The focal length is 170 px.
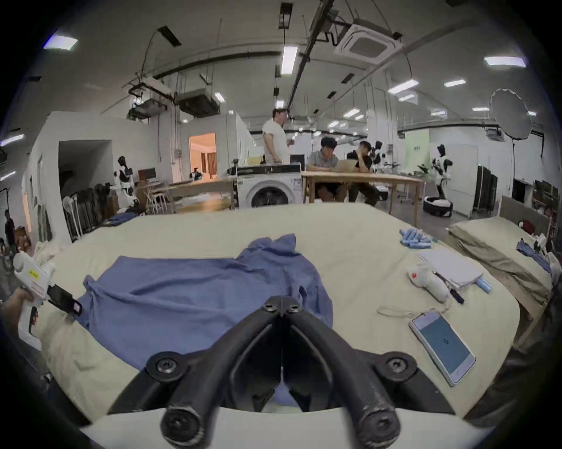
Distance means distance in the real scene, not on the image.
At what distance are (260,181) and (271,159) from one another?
0.757m

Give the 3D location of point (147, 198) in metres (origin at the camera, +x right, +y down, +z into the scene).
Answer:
(-3.735, -0.740, 3.627)

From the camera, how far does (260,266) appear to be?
1.256 ft

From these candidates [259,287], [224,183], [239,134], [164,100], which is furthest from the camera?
[239,134]

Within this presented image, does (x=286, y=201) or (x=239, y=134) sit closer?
(x=286, y=201)

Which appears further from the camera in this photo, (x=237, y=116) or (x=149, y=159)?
(x=237, y=116)

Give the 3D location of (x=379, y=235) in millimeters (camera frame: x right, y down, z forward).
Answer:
(381, 41, 570)

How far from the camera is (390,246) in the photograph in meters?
0.478

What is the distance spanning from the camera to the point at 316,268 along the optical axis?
400 millimetres

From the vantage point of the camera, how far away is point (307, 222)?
727 mm

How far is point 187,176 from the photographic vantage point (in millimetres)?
5746

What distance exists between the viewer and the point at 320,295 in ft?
0.912

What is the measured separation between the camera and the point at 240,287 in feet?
1.061

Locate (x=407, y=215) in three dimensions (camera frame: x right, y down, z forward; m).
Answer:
(2.430, -0.178, 2.597)

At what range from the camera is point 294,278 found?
0.325 metres

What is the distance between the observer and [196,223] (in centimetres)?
78.0

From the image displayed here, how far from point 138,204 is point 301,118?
871.0 cm

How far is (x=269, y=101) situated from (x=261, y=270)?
33.486 ft

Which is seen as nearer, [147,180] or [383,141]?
[147,180]

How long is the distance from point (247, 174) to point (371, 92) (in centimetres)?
687.9

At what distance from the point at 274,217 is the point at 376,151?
4063 millimetres

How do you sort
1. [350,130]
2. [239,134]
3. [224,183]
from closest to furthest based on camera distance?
[224,183] < [239,134] < [350,130]

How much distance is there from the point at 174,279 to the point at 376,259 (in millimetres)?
526
